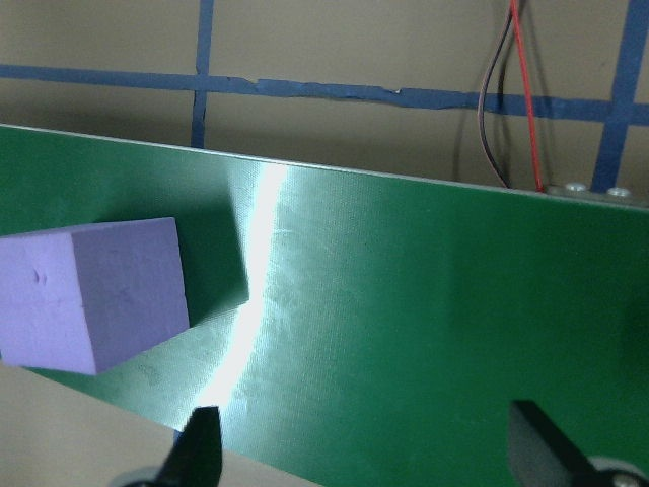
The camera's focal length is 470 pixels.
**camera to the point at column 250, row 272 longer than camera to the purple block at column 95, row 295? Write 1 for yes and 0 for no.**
1

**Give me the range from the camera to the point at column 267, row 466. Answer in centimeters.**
Somewhere near 32 cm.

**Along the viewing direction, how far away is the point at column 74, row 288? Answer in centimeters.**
Depth: 19 cm.

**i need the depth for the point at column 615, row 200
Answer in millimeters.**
Looks like 223 mm.

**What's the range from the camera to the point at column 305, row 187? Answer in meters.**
0.21 m from the camera.

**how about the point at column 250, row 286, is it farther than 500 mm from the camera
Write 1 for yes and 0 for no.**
0

